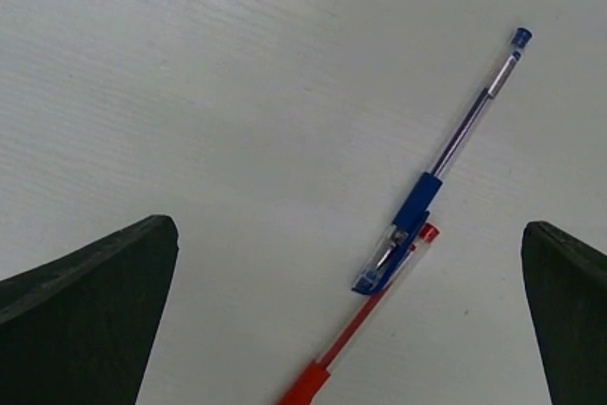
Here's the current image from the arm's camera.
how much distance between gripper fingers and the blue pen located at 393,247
It's 12.2 cm.
